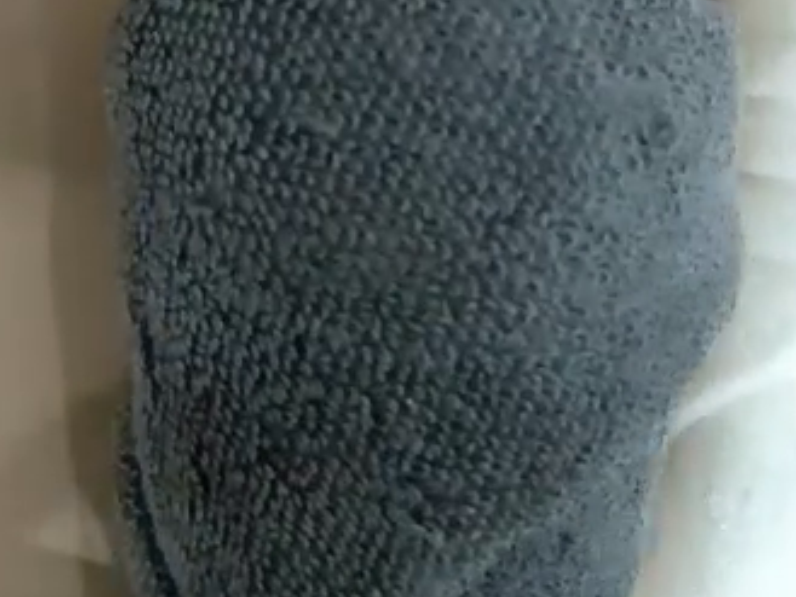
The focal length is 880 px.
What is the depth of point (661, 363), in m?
0.088
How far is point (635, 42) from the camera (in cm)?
7.5
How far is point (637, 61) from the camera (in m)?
0.076
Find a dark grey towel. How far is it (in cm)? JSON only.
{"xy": [402, 351], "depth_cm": 8.1}
